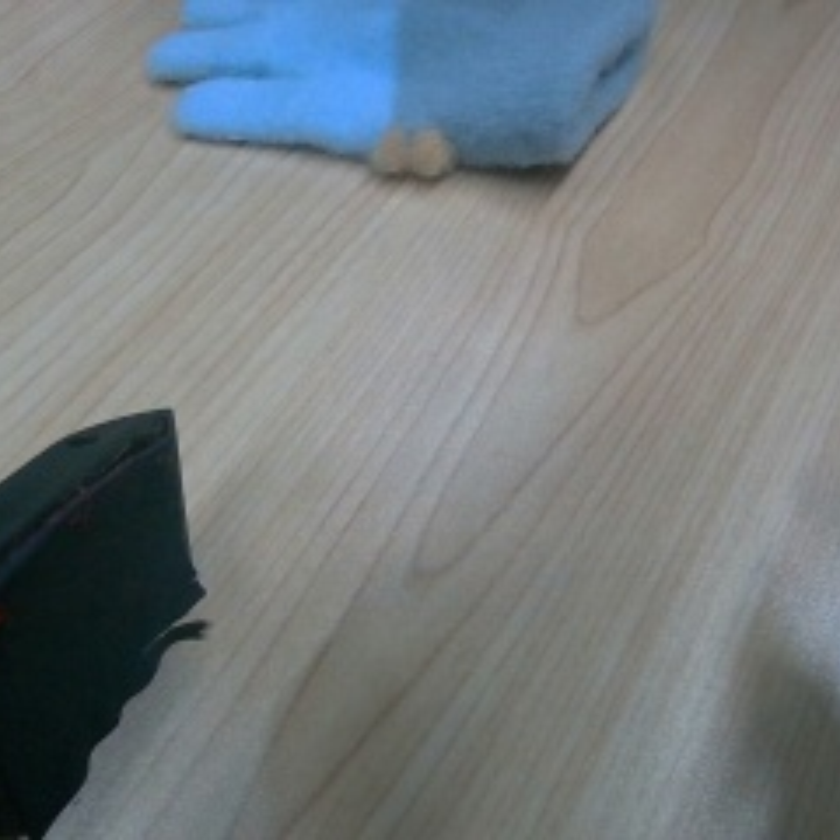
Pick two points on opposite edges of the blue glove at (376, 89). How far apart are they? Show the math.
Physical size ≈ 11.2 cm
Edge pixels: (183, 89), (631, 89)
Size in the image = 631 - 183 = 448 px
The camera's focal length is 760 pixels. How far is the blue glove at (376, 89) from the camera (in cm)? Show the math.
Distance = focal length × physical size / size in the image = 760 × 11.2 / 448 = 19.0 cm
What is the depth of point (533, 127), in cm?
15.9
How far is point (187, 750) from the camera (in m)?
0.107
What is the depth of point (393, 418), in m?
0.138
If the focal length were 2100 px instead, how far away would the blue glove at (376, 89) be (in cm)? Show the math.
Distance = focal length × physical size / size in the image = 2100 × 11.2 / 448 = 52.5 cm
